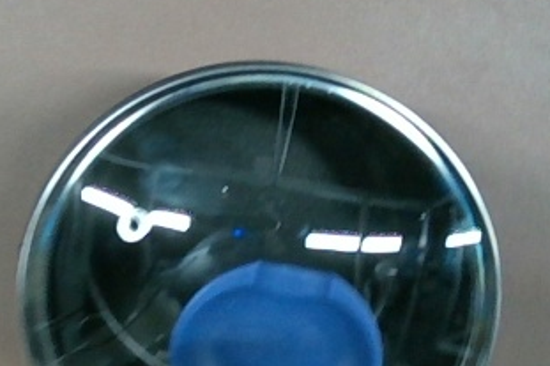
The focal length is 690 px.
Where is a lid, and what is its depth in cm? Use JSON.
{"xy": [271, 340], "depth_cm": 19.2}
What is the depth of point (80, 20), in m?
0.31
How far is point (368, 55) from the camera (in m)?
0.31
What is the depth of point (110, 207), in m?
0.25
